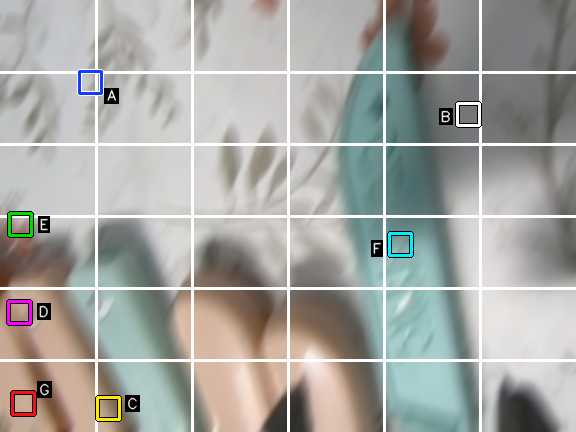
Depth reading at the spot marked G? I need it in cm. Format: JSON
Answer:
{"value_cm": 19.2}
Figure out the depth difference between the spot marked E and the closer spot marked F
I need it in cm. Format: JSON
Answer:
{"value_cm": 6.4}
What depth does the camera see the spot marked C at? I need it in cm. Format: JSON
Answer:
{"value_cm": 17.6}
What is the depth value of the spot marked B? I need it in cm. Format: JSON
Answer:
{"value_cm": 9.8}
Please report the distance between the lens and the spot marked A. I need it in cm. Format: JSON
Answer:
{"value_cm": 14.1}
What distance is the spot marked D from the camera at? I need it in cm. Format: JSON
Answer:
{"value_cm": 17.7}
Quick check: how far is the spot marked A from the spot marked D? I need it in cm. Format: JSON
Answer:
{"value_cm": 7.0}
